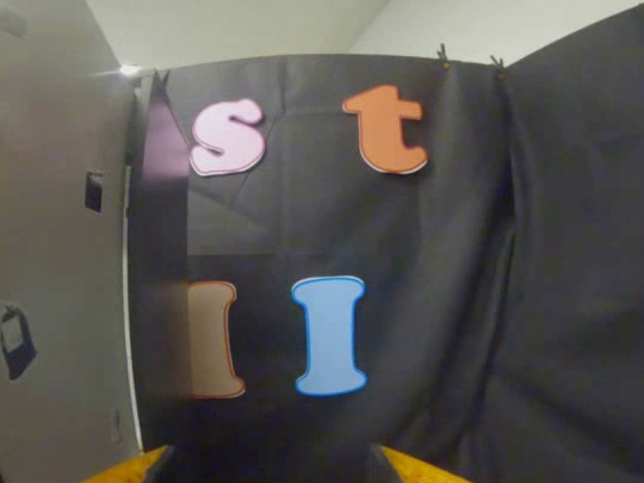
Does the spot at pixel (x=612, y=194) appear closer to the camera than the spot at pixel (x=285, y=407) in this picture? True or false?
True.
How far is the spot at pixel (x=428, y=205) from where the picture was taken?
84.3 cm.
Is the spot at pixel (x=328, y=290) less than 36 cm away from where the picture was taken? True or false?
False.
